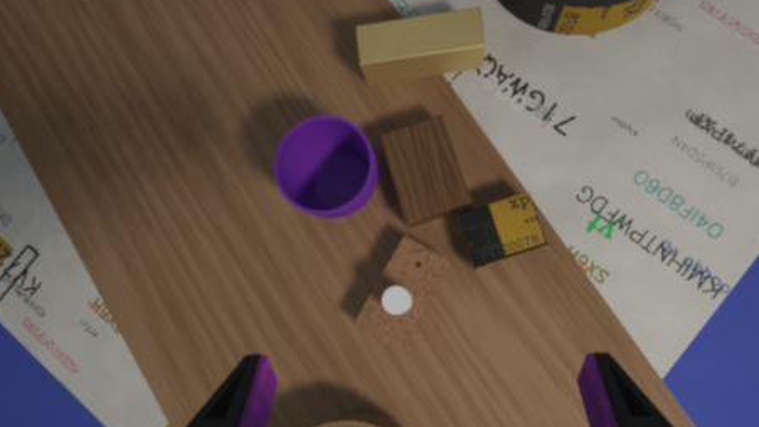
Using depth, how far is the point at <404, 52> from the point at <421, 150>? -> about 7.2cm
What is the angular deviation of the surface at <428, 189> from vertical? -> about 90 degrees
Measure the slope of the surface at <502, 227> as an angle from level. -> about 0 degrees
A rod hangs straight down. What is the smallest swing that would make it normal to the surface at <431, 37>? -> about 0 degrees
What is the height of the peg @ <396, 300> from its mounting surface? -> about 1.5cm
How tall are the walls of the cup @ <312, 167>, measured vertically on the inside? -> about 5.0cm
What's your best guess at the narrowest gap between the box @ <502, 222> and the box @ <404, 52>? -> about 10.8cm
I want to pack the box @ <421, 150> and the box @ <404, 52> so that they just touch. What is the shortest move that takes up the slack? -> about 4.2cm
